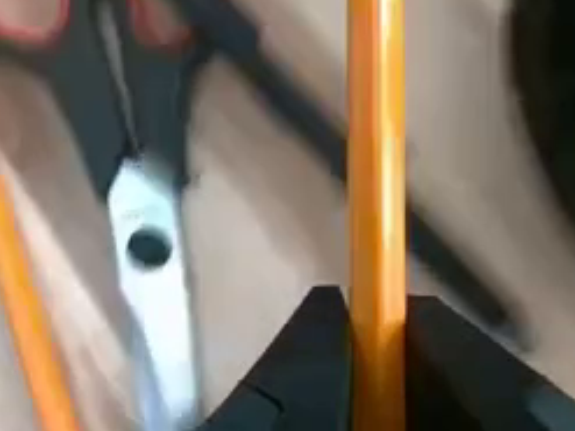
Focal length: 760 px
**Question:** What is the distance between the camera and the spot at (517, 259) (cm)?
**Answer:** 18.3 centimetres

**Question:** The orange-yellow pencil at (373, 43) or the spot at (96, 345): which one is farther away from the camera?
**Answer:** the spot at (96, 345)

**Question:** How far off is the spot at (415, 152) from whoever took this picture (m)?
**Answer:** 0.192 metres

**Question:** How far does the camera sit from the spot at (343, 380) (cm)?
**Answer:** 7.6 centimetres

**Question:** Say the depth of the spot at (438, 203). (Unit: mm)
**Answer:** 188 millimetres

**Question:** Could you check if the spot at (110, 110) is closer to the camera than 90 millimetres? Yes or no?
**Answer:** no

